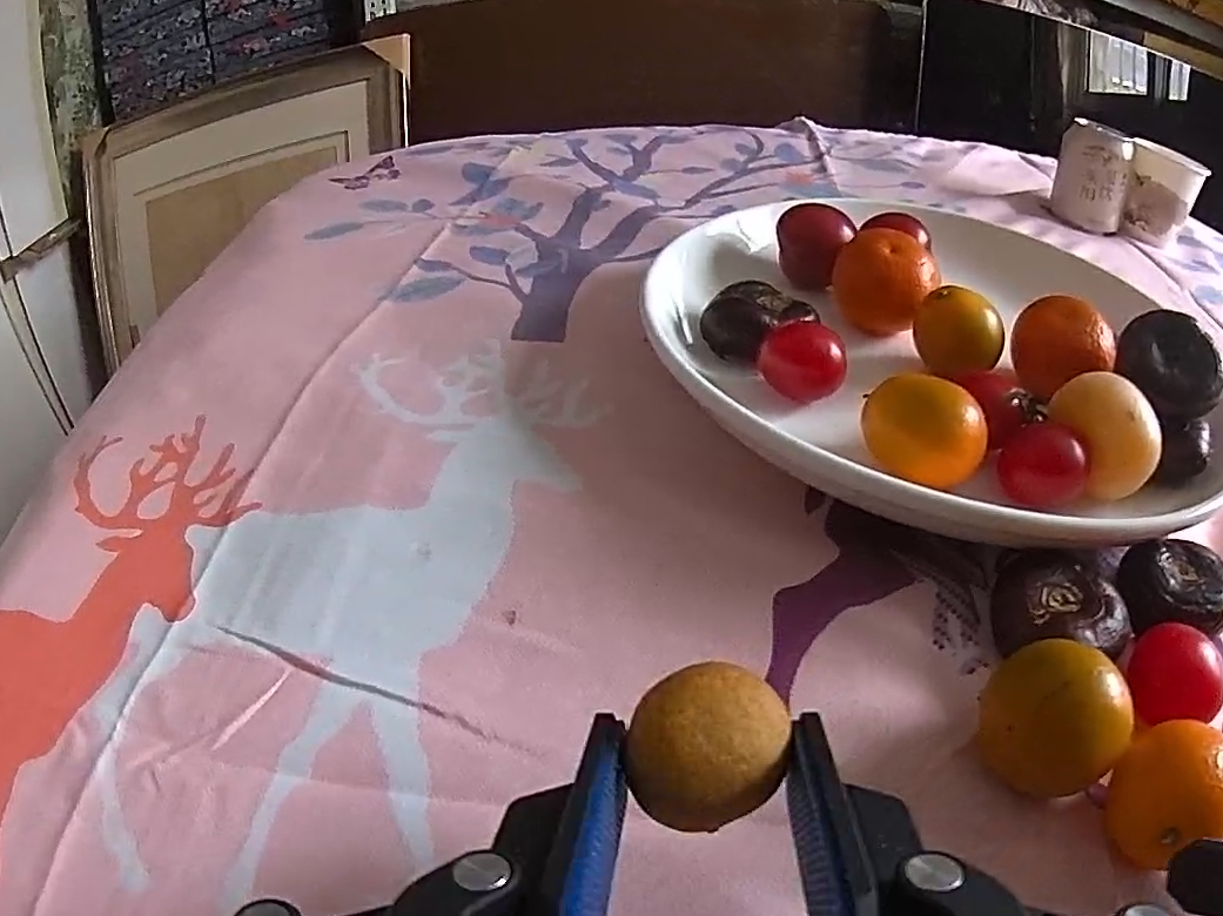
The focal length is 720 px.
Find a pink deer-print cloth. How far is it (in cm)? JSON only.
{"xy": [303, 549], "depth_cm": 19.9}
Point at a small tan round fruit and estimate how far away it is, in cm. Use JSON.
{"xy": [709, 747], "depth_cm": 10.9}
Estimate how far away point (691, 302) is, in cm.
28.3
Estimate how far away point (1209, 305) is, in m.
0.404
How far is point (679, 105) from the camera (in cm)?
104.7
